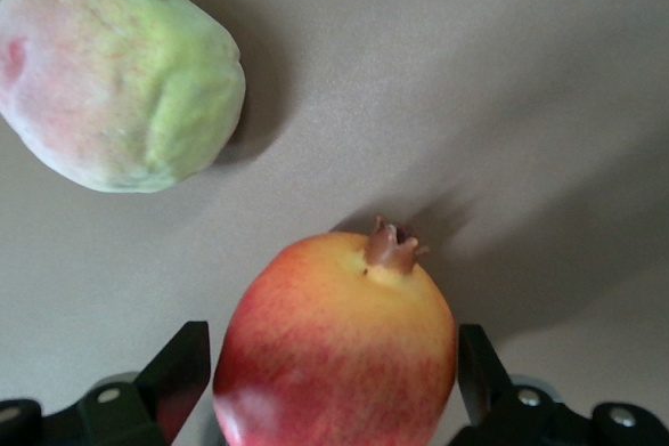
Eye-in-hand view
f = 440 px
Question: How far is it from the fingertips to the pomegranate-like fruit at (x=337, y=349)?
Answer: 5 cm

